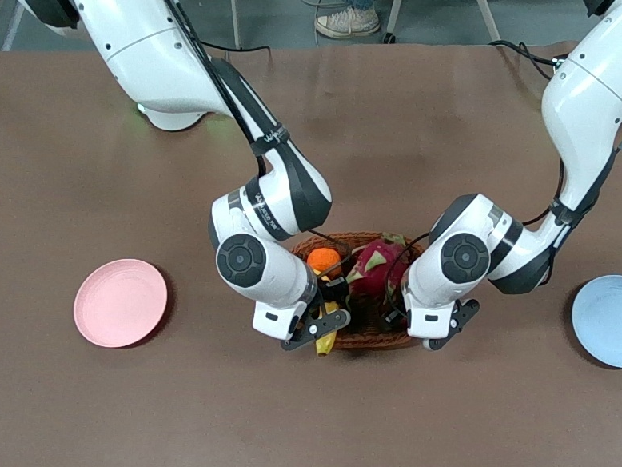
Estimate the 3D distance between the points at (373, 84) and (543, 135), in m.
0.439
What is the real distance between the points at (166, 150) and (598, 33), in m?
1.014
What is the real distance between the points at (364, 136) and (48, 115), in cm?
79.7
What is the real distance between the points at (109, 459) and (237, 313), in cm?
37.1
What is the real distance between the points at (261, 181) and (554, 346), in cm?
68.1
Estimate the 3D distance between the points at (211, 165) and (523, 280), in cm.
83.1
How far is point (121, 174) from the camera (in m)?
1.251
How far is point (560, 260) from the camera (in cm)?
115.6
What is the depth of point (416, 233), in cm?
118.3
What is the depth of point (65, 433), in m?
1.039
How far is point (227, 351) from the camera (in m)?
1.102
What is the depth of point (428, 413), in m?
1.045
